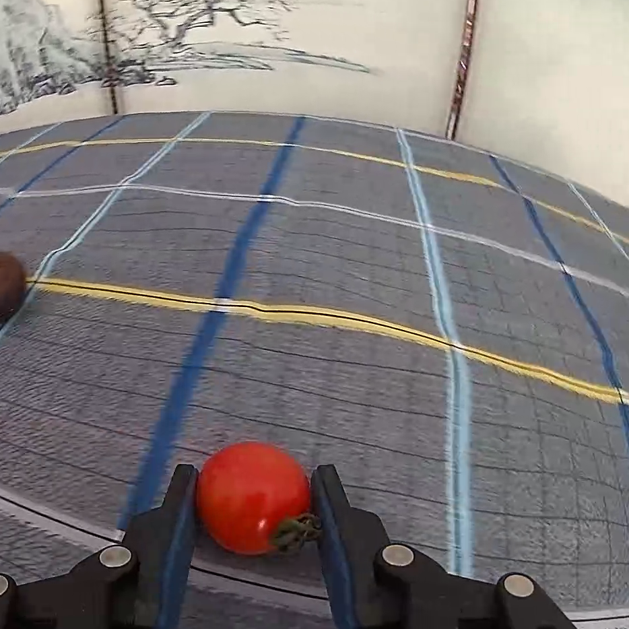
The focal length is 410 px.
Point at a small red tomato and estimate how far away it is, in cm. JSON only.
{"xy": [254, 498], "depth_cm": 10.0}
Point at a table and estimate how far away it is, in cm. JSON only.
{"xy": [392, 252], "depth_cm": 21.2}
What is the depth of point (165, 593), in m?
0.071
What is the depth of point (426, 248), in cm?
21.6
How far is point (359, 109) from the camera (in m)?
0.454
